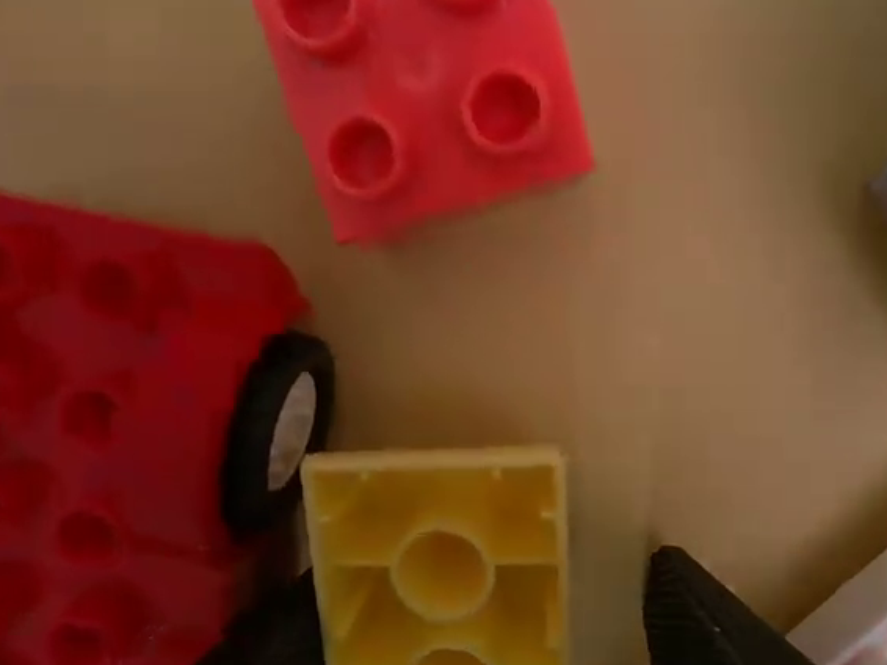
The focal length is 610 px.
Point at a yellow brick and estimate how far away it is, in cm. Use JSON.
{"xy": [441, 626], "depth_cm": 7.4}
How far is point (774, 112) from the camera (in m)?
0.09
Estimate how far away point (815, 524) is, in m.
0.10
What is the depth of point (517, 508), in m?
0.07
